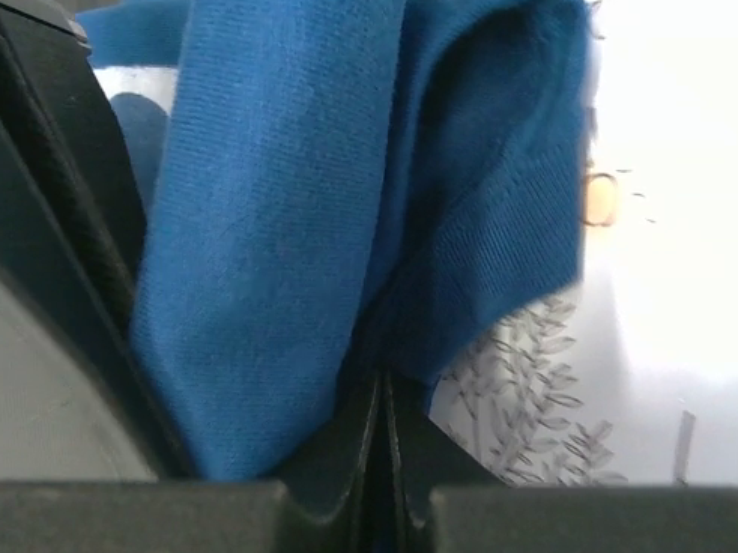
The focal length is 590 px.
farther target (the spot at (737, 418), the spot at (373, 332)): spot at (373, 332)
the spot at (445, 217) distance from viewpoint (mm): 123
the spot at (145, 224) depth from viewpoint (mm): 98
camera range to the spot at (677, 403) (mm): 97
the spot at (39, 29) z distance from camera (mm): 98
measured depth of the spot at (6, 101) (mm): 86
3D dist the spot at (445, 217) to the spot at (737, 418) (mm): 64
